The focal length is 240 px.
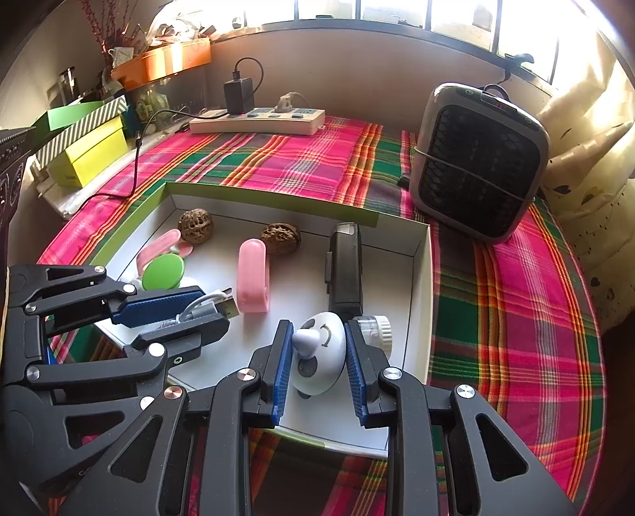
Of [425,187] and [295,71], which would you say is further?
[295,71]

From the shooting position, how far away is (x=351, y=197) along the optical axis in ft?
0.768

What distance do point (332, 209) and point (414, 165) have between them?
0.095 metres

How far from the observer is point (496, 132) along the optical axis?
0.414 feet

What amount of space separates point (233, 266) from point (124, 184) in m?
0.279

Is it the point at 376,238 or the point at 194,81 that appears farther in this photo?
the point at 194,81

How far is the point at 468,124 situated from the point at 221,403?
0.732ft

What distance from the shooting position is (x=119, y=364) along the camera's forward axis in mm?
68

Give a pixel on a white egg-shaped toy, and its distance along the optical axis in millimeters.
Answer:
(321, 353), 105 millimeters

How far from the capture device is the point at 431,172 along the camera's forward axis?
0.182 m

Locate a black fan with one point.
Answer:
(480, 161)

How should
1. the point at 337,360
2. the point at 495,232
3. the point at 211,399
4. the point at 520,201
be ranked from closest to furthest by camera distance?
the point at 211,399 → the point at 337,360 → the point at 520,201 → the point at 495,232

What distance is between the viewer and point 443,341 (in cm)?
14.3

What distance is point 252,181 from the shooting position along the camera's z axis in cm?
25.1

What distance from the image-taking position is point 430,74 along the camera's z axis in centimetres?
31.8

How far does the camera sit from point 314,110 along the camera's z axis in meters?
0.357

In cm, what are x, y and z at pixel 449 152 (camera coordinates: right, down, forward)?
(10.8, -9.3, 16.2)

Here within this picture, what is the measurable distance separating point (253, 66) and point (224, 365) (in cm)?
61.2

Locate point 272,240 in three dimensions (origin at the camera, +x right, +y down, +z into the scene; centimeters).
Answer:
(-3.0, -1.7, 16.4)
